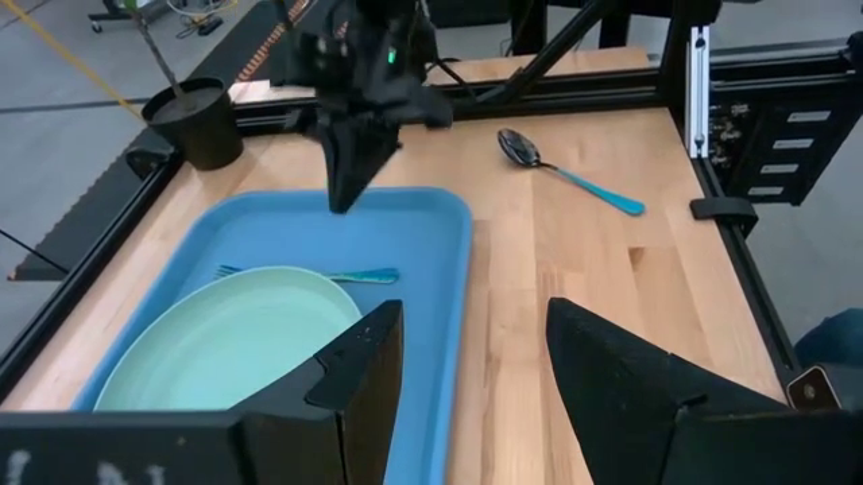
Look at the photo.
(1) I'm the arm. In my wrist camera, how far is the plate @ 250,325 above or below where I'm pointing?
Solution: 173 mm down
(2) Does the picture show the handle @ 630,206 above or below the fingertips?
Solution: above
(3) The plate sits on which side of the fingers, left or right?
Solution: left
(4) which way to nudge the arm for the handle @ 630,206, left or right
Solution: right
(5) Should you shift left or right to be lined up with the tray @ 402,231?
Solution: left
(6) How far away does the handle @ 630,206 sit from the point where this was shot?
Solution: 476 mm
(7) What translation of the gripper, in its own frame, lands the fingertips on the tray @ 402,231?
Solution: 49 mm left, then 101 mm down, then 386 mm forward
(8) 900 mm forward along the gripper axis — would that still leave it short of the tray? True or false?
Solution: false
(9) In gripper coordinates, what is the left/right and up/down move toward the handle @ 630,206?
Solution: 202 mm right, then 66 mm down
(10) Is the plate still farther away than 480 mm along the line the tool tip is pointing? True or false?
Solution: false
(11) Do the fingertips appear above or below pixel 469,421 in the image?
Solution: above
